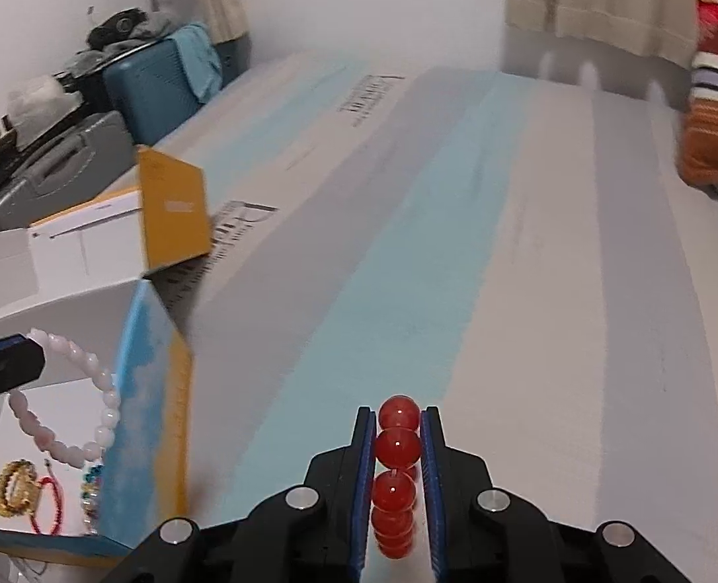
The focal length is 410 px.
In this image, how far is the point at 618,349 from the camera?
1.212 ft

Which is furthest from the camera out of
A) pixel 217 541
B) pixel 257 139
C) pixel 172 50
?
pixel 172 50

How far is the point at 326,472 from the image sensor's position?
3.32 inches

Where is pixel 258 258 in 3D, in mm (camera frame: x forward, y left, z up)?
(542, 137, 45)

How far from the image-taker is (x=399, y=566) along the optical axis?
253 millimetres

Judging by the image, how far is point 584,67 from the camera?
87.7 cm

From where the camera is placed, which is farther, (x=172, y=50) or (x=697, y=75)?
(x=172, y=50)

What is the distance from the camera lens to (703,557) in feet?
0.630

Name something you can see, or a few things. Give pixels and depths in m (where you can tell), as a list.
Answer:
- red round-bead bracelet [399,449]
- broad mattress [523,286]: 0.453 m

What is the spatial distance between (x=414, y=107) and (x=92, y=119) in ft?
2.880

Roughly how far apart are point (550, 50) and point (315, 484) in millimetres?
1206

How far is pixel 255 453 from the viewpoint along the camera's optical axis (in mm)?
337

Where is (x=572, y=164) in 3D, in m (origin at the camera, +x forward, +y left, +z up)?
(0.656, -0.390, 0.245)

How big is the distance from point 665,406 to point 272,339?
0.422 meters

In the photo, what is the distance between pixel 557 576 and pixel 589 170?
2.481ft

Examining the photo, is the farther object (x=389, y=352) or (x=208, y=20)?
(x=208, y=20)

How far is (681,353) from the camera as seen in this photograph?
350 millimetres

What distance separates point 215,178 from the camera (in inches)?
29.75
